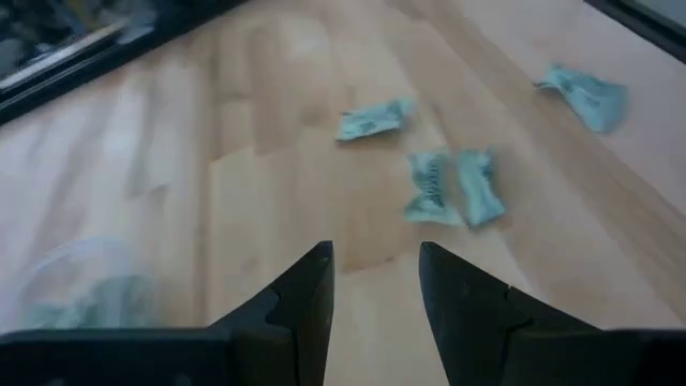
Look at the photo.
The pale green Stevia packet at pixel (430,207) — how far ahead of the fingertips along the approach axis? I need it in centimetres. 8.2 cm
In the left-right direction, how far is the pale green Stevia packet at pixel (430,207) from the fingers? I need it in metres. 0.036 m right
